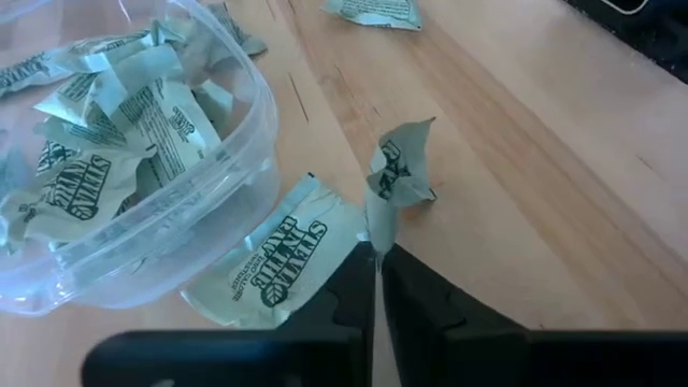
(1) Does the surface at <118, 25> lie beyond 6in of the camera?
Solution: Yes
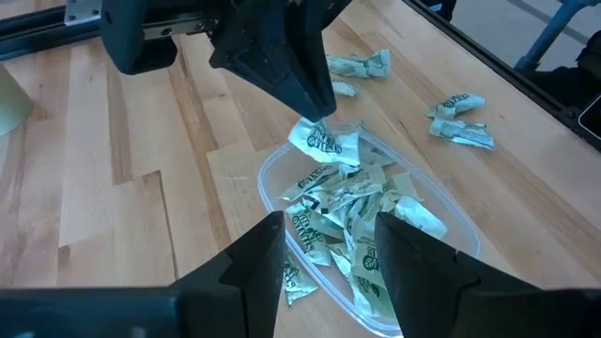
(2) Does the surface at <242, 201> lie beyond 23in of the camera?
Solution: No
